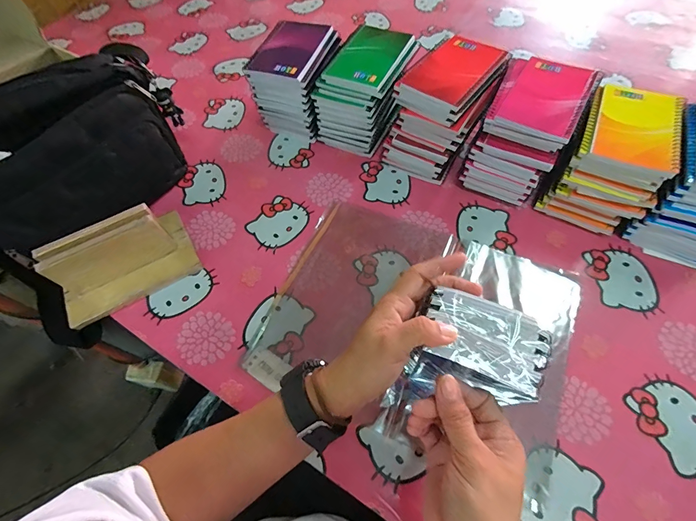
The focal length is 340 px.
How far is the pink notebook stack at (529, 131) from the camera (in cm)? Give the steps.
Opposite edges: (560, 62), (494, 199)
Real size ≈ 19.9 cm
Size in the image = √((560 - 494)² + (199 - 62)²) = 152 px
Depth = focal length × real size / size in the image = 340 × 19.9 / 152 = 44.5 cm
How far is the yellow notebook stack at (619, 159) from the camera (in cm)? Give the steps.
Opposite edges: (659, 92), (584, 229)
Real size ≈ 19.5 cm
Size in the image = √((659 - 584)² + (229 - 92)²) = 156 px
Depth = focal length × real size / size in the image = 340 × 19.5 / 156 = 42.5 cm
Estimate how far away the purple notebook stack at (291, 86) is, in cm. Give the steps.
Opposite edges: (300, 22), (272, 132)
Real size ≈ 17.6 cm
Size in the image = √((300 - 272)² + (132 - 22)²) = 114 px
Depth = focal length × real size / size in the image = 340 × 17.6 / 114 = 52.5 cm
